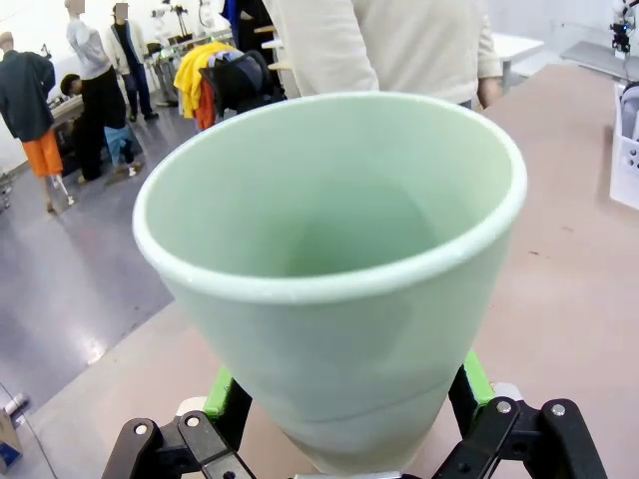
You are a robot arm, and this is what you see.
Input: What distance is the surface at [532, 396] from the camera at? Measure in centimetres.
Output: 17.4 cm.
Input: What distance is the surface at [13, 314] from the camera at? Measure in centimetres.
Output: 148.1 cm.
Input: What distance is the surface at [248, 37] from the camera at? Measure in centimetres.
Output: 216.6 cm.
